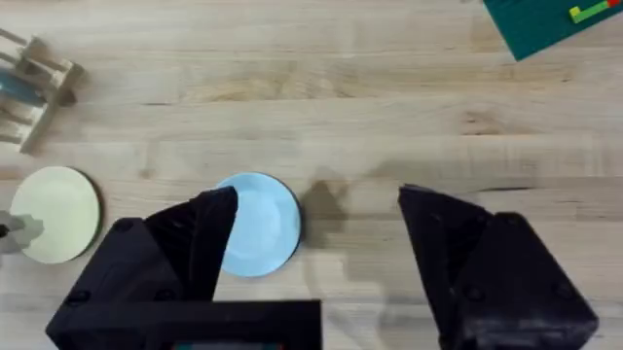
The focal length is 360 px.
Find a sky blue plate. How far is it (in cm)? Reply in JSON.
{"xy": [257, 224], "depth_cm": 39.5}
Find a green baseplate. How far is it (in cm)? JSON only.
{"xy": [550, 22], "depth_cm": 38.0}
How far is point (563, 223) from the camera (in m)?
0.364
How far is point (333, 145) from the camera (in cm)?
39.8
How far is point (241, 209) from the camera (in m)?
0.398
